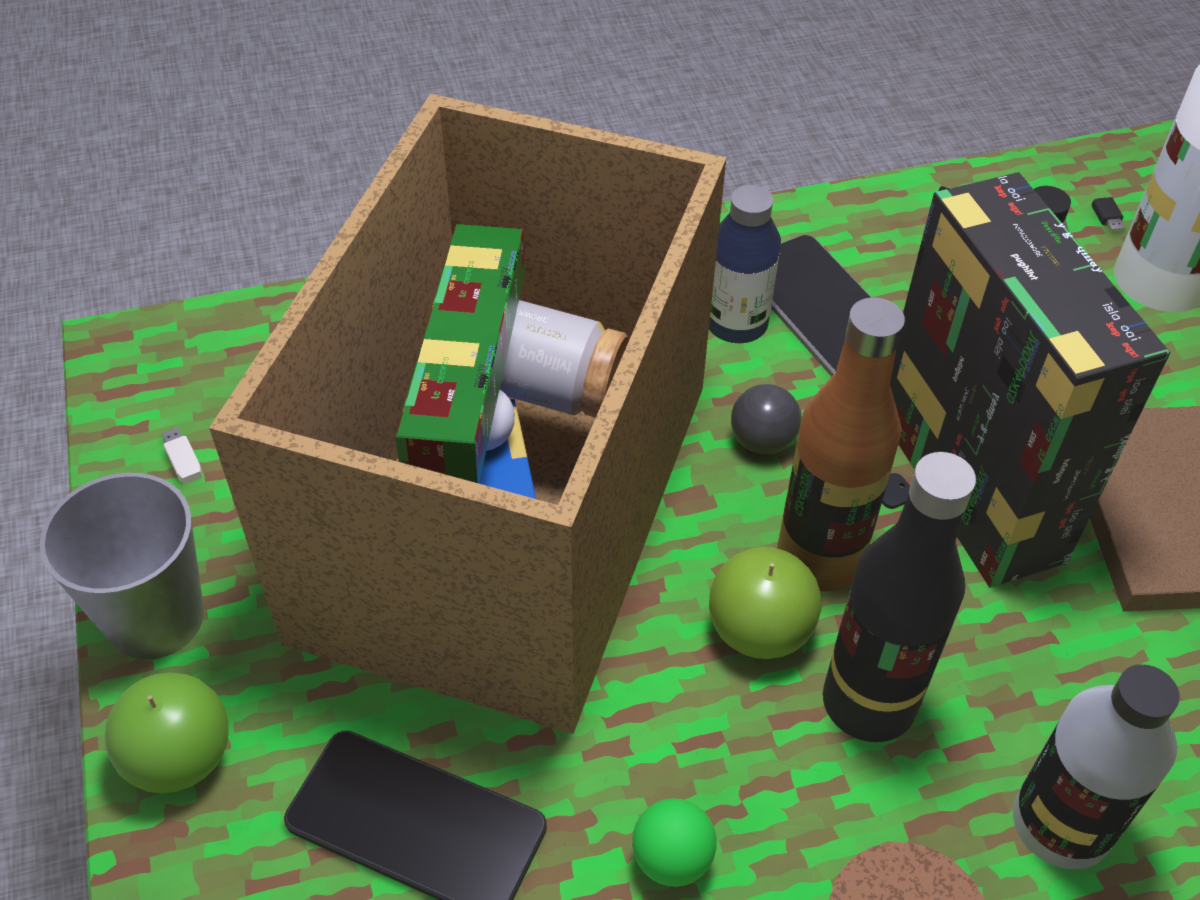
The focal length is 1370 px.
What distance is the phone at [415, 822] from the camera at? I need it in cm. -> By my estimate, the phone at [415, 822] is 80 cm from the camera.
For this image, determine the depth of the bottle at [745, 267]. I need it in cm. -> From the lens, the bottle at [745, 267] is about 100 cm away.
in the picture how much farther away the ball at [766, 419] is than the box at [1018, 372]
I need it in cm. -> The depth offset of the ball at [766, 419] relative to the box at [1018, 372] is 14 cm.
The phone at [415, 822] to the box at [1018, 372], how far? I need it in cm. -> The distance from the phone at [415, 822] to the box at [1018, 372] is 44 cm.
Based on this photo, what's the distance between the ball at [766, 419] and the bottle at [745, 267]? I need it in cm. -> The distance from the ball at [766, 419] to the bottle at [745, 267] is 12 cm.
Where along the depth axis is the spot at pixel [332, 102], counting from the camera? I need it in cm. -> The spot at pixel [332, 102] is at a depth of 231 cm.
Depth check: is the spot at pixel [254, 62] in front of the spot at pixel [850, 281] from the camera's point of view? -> no
